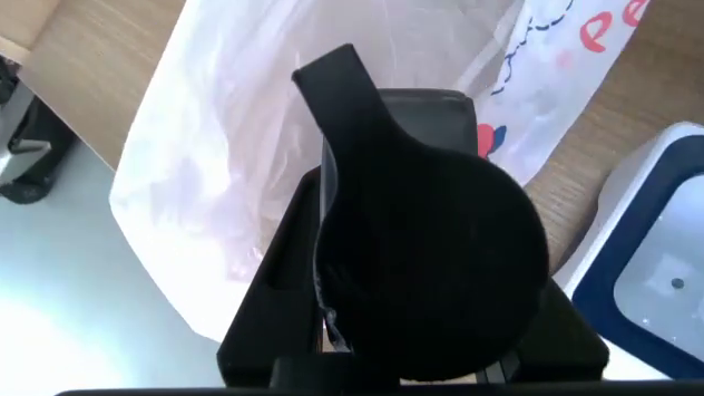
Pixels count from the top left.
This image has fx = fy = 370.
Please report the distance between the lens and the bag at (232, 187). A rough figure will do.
~216 mm

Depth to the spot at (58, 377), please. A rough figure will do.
~1315 mm

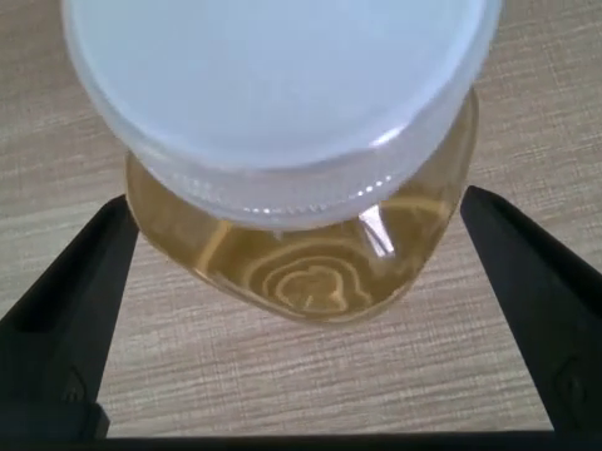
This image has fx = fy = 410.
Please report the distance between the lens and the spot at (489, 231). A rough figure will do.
~112 mm

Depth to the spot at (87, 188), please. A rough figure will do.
~221 mm

